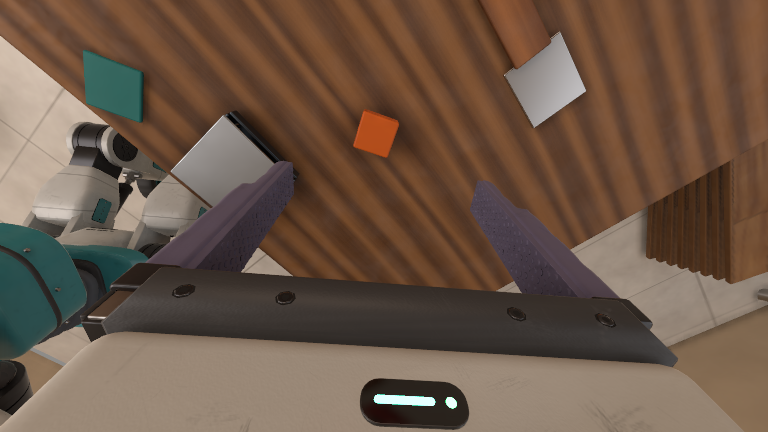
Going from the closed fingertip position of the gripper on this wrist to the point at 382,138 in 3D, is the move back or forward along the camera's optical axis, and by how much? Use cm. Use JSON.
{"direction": "forward", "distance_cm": 18.1}

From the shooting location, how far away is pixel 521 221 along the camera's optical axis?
0.490 ft

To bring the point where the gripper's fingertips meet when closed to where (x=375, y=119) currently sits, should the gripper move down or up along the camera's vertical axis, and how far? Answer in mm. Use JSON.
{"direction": "up", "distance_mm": 105}

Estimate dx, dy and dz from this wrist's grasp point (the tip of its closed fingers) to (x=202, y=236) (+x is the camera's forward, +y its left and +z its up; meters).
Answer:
(-0.099, 0.068, -0.028)

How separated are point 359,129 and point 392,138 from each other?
0.045 meters

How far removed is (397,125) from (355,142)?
0.060 metres

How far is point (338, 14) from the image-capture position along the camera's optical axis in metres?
0.355

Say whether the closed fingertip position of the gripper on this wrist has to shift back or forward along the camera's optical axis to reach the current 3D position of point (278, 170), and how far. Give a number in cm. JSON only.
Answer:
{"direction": "back", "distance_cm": 2.8}

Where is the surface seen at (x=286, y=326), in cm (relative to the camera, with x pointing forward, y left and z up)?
(6.4, 2.1, -2.4)

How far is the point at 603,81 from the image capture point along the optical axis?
0.394 m

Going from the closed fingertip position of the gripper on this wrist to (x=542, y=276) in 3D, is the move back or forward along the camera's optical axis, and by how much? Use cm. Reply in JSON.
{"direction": "back", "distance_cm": 8.5}

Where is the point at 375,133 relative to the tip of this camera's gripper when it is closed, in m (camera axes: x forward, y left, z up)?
(0.178, 0.012, 0.089)

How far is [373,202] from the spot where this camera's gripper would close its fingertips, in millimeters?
265

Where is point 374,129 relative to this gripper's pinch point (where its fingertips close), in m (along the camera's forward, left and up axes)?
(0.175, 0.013, 0.094)

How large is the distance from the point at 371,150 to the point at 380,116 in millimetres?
46

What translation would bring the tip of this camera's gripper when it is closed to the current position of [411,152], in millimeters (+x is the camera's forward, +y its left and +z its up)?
(227, -41, 75)

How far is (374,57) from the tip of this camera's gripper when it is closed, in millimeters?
252

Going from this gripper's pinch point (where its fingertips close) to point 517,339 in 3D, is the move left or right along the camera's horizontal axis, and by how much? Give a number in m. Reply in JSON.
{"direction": "right", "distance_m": 0.030}

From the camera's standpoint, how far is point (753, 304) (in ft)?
5.525

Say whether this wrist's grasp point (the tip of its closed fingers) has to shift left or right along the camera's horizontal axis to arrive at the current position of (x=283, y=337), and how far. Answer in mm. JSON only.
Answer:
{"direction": "left", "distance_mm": 22}
